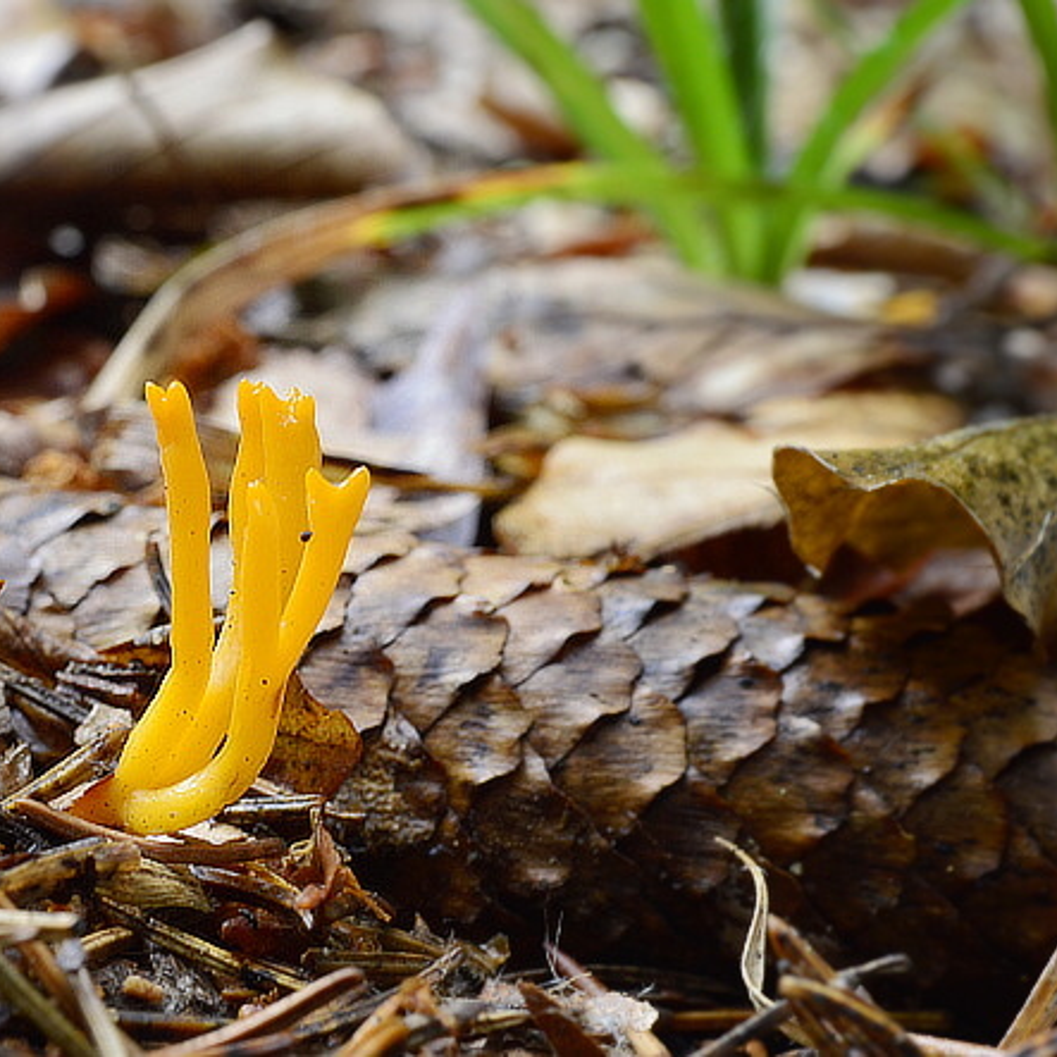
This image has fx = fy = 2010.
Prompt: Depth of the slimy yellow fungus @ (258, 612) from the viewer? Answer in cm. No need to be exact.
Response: It's 13cm away.

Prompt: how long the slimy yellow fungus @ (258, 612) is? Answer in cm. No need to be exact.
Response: Roughly 3cm.

